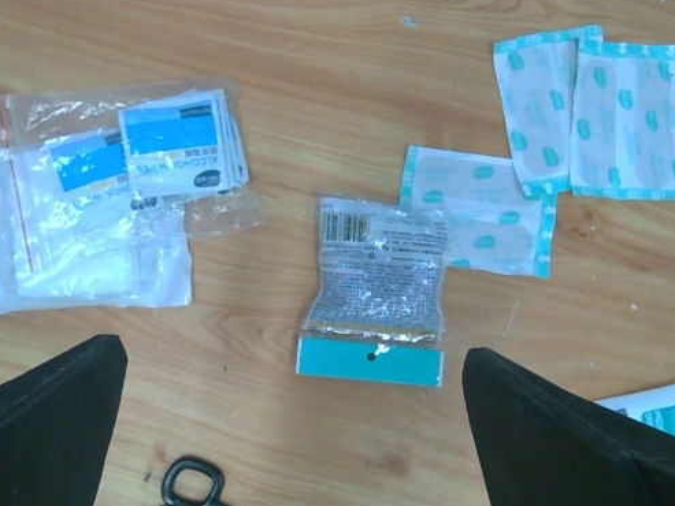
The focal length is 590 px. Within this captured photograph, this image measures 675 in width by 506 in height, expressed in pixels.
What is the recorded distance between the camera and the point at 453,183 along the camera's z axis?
13.19 inches

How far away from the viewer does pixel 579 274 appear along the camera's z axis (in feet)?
1.121

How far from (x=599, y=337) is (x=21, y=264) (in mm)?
319

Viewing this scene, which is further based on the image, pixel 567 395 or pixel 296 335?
pixel 296 335

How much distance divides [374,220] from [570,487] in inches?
9.13

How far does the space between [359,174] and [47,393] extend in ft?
0.816

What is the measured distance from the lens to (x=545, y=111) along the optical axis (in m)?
0.339

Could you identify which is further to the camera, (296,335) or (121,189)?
(296,335)

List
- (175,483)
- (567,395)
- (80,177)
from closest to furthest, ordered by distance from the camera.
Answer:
(567,395), (80,177), (175,483)

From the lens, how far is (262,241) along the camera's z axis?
1.065 ft

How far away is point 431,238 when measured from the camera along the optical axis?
32.1 cm

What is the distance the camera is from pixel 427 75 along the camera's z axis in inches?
13.20

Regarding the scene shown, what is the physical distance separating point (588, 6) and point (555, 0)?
1.9 centimetres

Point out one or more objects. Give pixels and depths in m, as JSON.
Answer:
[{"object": "teal strip", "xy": [377, 289], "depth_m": 0.316}]

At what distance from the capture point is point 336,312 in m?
0.317

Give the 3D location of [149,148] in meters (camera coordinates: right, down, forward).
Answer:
(-0.096, -0.053, 0.298)

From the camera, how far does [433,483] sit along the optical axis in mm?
332

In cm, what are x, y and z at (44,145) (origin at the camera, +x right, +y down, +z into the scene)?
(-15.0, -5.5, 29.3)
